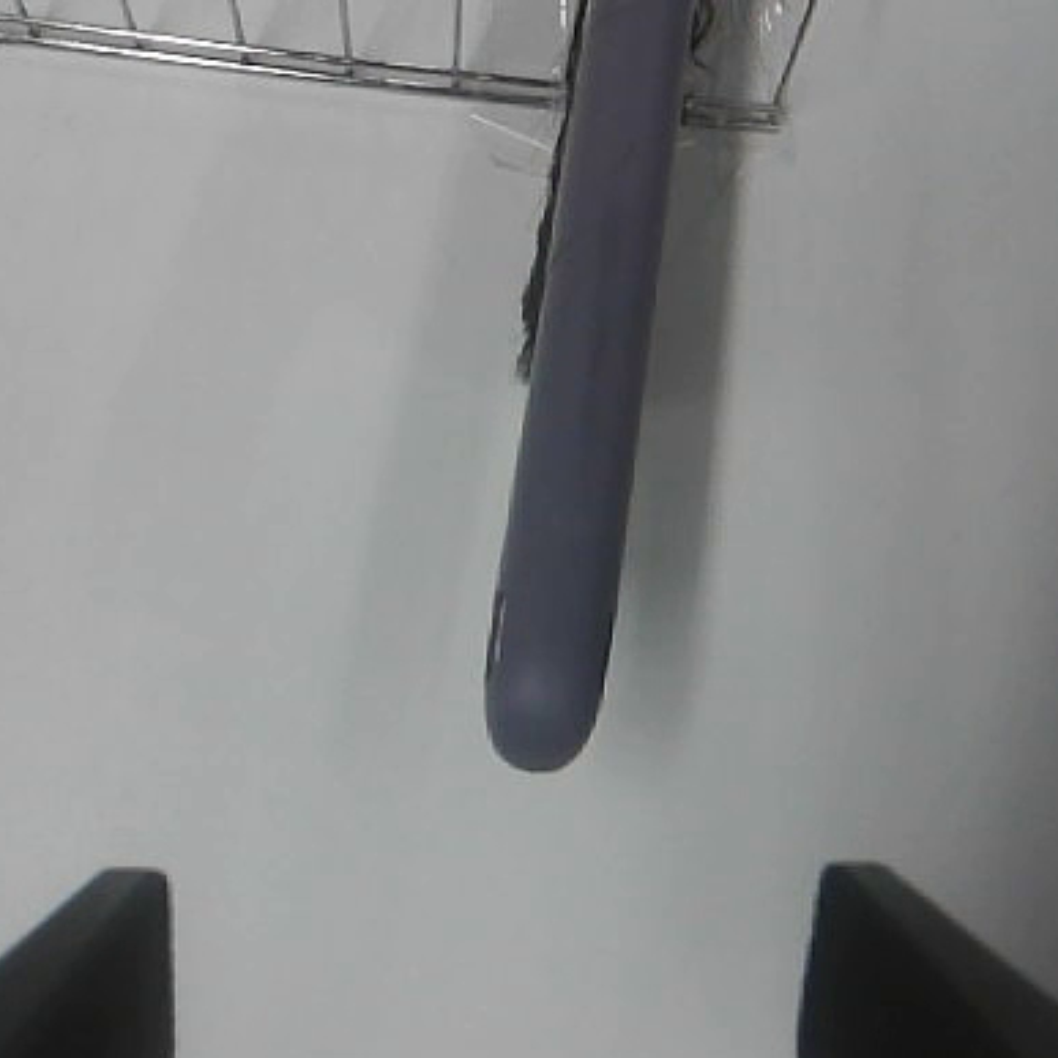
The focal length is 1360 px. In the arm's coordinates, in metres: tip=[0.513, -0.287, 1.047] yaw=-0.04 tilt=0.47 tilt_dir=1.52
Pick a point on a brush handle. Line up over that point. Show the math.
Brush handle: at (556, 600)
Going straight down, the gripper lands at: (456, 815)
Gap right in the image ≈ 0.022 m
Gap up in the image ≈ 0.054 m
Image right, in the arm's axes = (cos(yaw), sin(yaw)) = (cos(-0.04), sin(-0.04)) = (0.999, -0.040)
Image up, in the arm's axes = (-sin(yaw), cos(yaw)) = (0.040, 0.999)
Move = gap right * image right + gap up * image up = 0.022 * (0.999, -0.040) + 0.054 * (0.040, 0.999) = (0.024, 0.053) m
New position = tip + move = (0.513, -0.287) + (0.024, 0.053) = (0.537, -0.234) m
Distance to move = sqrt(0.024^2 + 0.053^2) = 0.058 m
Already lined up (within 0.02 m)? 0.058 >= 0.02, so no
